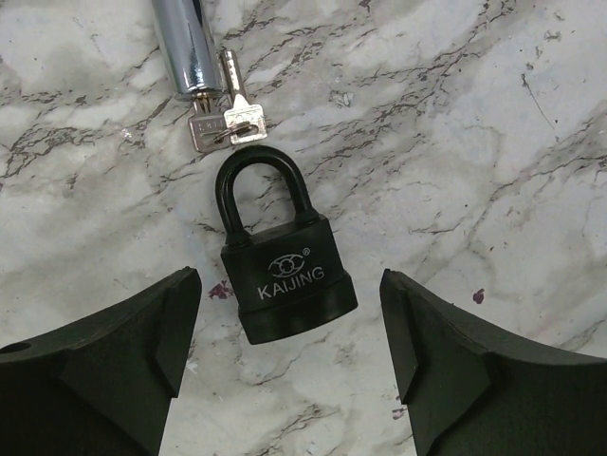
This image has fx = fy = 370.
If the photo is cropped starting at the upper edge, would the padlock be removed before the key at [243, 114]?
No.
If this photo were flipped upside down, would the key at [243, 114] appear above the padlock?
No.
